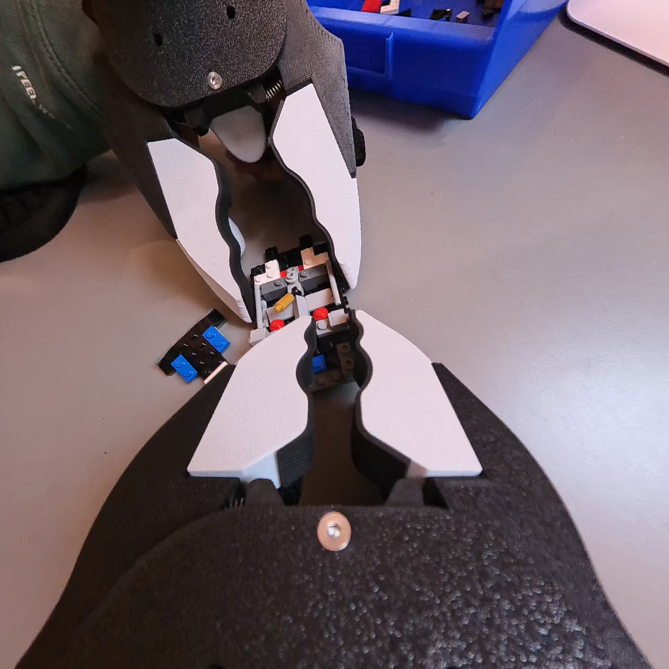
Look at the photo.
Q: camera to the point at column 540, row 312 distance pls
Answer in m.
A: about 0.142 m
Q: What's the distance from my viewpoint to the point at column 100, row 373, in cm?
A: about 18.6 cm
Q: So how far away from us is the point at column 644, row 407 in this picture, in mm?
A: about 119 mm
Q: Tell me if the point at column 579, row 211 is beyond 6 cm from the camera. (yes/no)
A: yes
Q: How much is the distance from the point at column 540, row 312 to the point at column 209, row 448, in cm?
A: about 15.8 cm
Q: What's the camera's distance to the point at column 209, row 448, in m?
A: about 0.068 m
